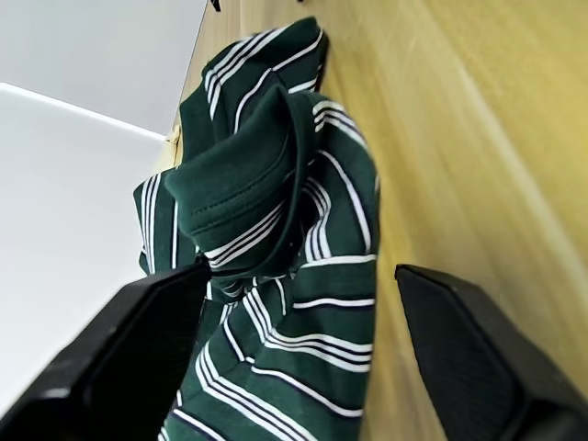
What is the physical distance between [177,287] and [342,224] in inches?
3.33

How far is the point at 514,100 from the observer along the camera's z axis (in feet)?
0.325

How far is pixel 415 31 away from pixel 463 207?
9.7 centimetres

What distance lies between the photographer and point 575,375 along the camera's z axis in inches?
2.92

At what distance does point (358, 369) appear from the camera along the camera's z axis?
0.397ft

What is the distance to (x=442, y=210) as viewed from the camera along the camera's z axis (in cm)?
11.3

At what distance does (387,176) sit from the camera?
0.446 ft

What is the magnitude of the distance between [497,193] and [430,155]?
1.29 inches

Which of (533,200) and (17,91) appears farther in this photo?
(17,91)

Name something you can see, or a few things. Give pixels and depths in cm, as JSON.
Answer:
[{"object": "bunched shirt", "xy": [275, 258], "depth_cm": 14.7}]

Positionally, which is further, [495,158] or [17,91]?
[17,91]

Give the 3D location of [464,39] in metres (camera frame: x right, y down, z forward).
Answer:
(0.071, -0.085, 0.118)

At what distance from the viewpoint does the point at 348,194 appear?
0.140 metres

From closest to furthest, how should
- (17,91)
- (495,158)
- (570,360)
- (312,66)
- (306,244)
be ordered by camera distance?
(570,360) < (495,158) < (306,244) < (312,66) < (17,91)

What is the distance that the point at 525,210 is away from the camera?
0.091 metres

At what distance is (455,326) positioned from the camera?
0.212 ft

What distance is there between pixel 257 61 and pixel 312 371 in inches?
8.21

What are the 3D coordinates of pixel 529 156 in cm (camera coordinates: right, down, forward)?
(7.7, -2.8, 9.3)
